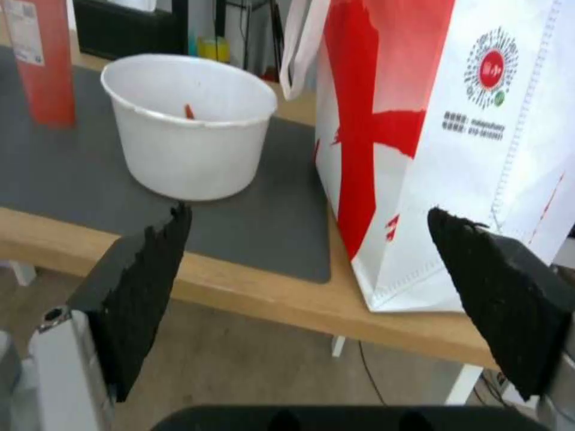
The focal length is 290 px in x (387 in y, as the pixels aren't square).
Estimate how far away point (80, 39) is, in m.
0.69
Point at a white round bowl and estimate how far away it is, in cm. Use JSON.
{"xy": [188, 126], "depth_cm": 31.3}
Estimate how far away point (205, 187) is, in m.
0.37
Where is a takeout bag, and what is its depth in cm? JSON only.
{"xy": [443, 131], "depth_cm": 24.3}
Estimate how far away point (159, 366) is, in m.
1.07
